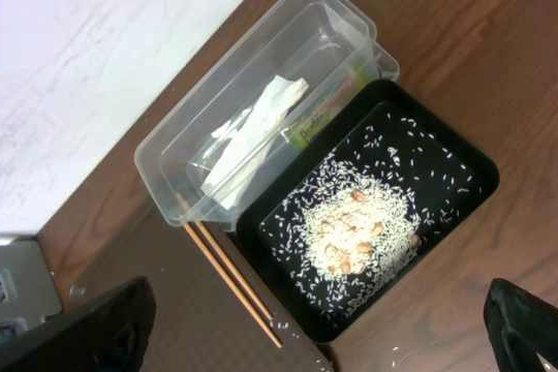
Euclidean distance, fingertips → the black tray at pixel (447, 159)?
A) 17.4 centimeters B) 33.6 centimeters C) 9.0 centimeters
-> B) 33.6 centimeters
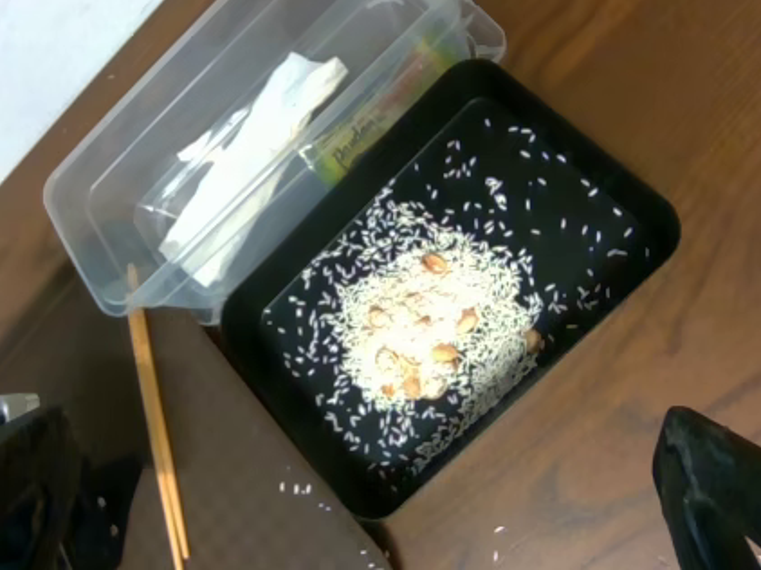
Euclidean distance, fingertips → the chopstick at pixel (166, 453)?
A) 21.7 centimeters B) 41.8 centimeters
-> B) 41.8 centimeters
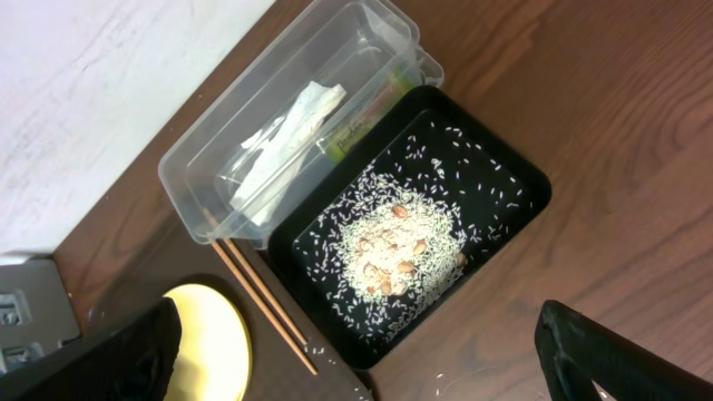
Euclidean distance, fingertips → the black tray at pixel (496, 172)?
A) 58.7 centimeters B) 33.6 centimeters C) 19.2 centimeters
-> B) 33.6 centimeters
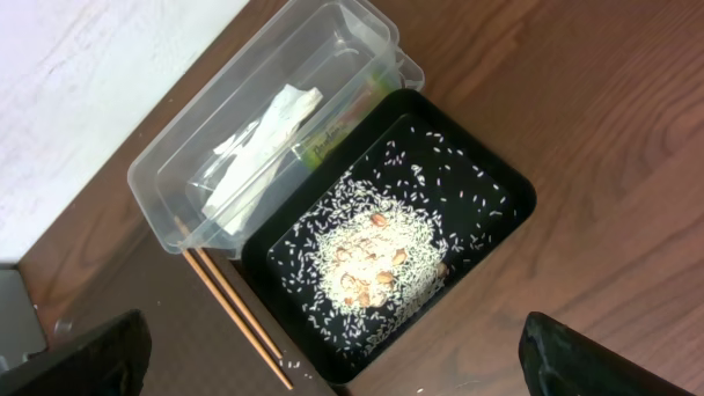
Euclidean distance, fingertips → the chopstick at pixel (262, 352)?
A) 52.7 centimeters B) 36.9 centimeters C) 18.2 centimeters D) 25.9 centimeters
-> B) 36.9 centimeters
